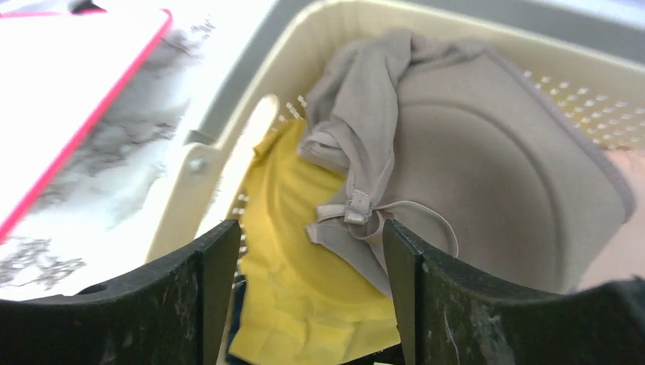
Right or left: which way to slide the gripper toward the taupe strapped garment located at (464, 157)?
Should be right.

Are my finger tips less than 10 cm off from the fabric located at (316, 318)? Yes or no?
yes

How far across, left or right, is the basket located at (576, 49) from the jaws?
Looks like 13.0 cm right.

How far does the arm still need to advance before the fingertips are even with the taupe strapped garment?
About 4.0 cm, forward only.

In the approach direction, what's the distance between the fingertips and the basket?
About 6.9 cm along the axis.

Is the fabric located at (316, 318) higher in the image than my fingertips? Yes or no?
No.

